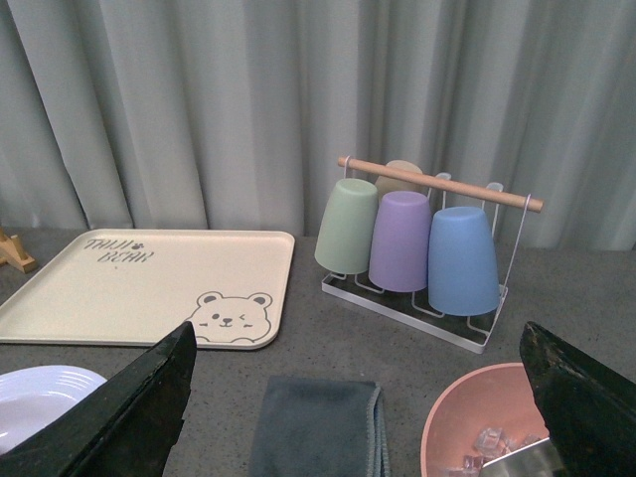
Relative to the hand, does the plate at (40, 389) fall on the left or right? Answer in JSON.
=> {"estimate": "left"}
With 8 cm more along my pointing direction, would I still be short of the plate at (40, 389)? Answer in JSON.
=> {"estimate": true}
